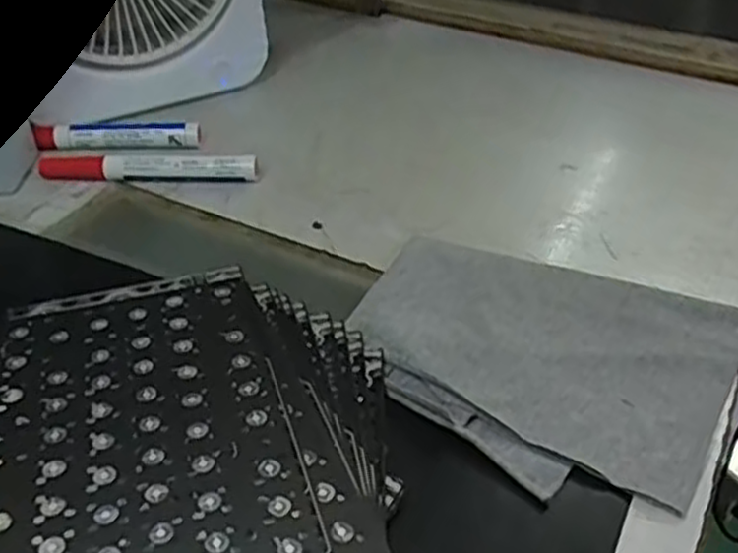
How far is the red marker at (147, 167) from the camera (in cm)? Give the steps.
Opposite edges: (37, 167), (257, 167)
Real span across the view ≈ 14.1 cm
Span in the image = 257 - 37 = 220 px
Focal length ≈ 770 px
Distance from the camera = focal length × real span / span in the image = 770 × 14.1 / 220 = 49.4 cm
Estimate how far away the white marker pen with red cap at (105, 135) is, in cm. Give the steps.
Opposite edges: (33, 137), (200, 134)
Real span across the view ≈ 11.4 cm
Span in the image = √((200 - 33)² + (137 - 134)²) = 167 px
Distance from the camera = focal length × real span / span in the image = 770 × 11.4 / 167 = 52.6 cm
